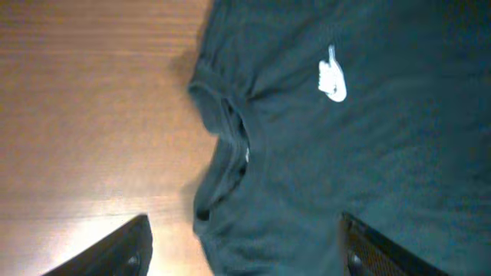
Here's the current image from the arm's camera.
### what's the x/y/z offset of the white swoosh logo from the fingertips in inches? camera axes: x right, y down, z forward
(3.4, -3.8, 6.0)

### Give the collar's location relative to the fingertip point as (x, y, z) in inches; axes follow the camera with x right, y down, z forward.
(-0.8, -1.0, 6.3)

